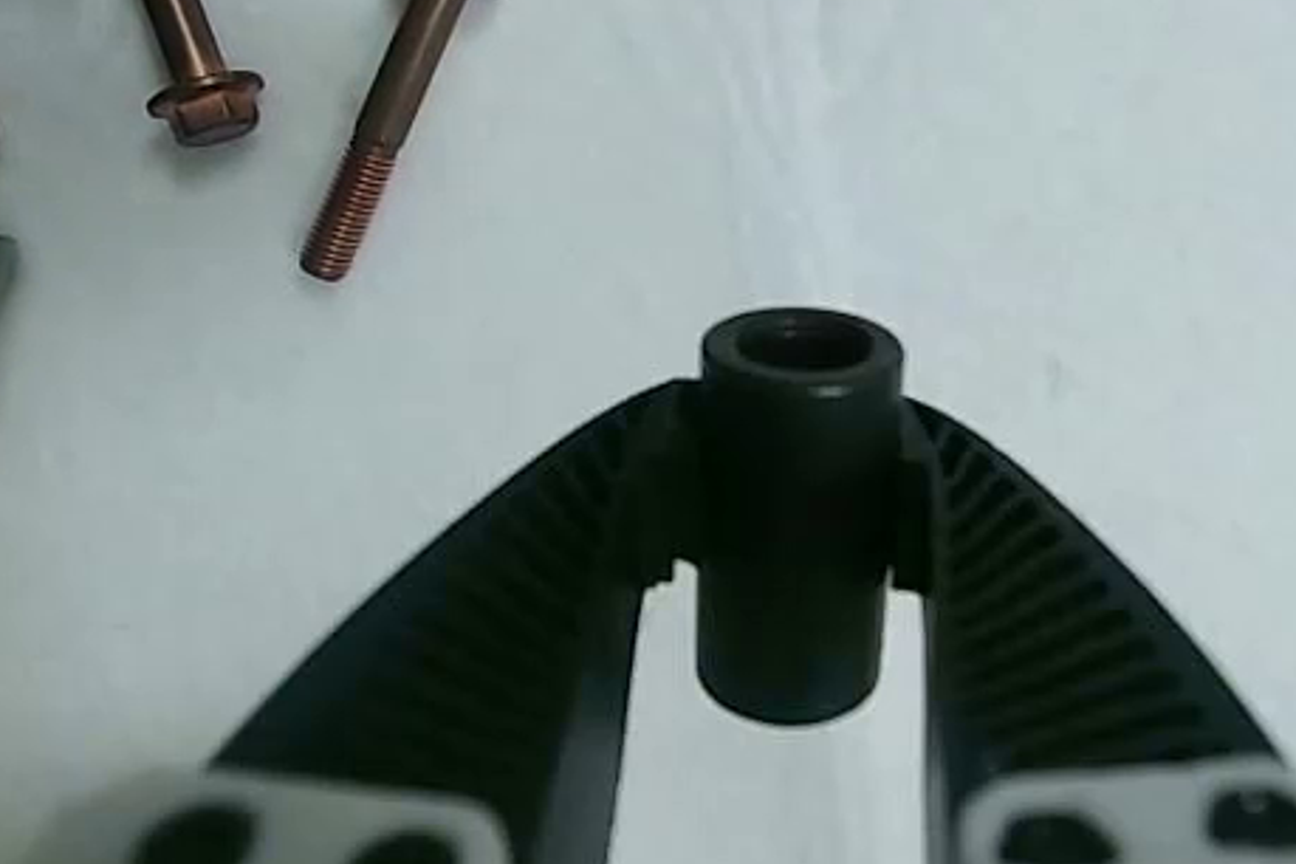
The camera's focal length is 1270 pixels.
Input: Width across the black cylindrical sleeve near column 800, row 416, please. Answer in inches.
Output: 0.8 in
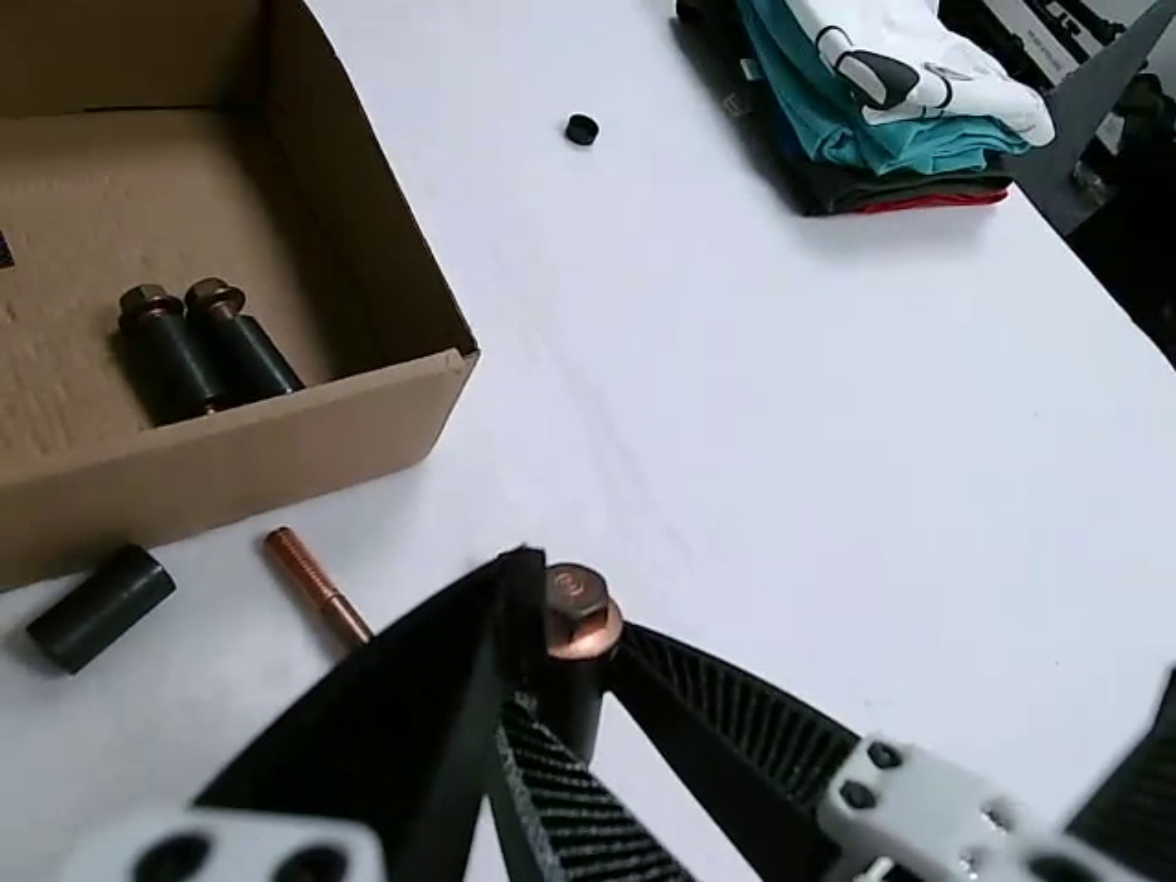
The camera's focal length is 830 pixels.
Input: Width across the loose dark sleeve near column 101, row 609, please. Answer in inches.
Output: 0.7 in
